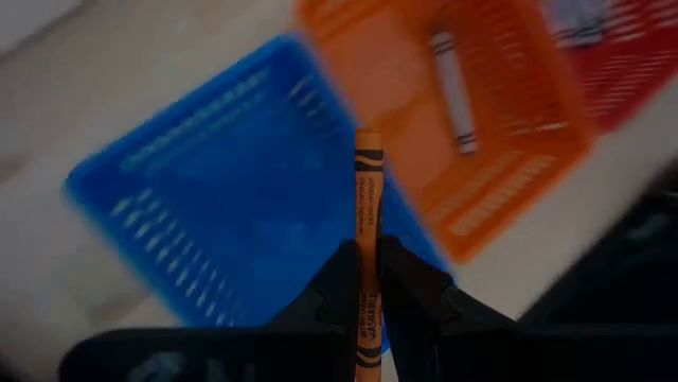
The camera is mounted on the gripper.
**Let me know the depth of the point at [385, 304]. (in centimeters) Just the number.**
8.9

**Let me check the distance from the point at [19, 292] to the point at [207, 68]. (in centimeters) Just the number.**
15.9

**Estimate the distance from the camera to the point at [43, 28]. (in centimeters) Just the number.**
17.0

